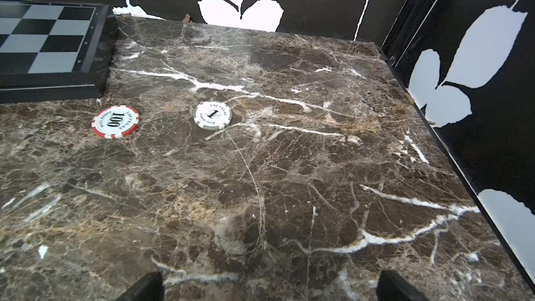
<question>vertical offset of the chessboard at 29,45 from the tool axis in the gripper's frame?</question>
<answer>0.087 m up</answer>
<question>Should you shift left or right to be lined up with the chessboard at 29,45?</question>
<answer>Left</answer>
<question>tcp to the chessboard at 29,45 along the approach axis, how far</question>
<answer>0.175 m</answer>
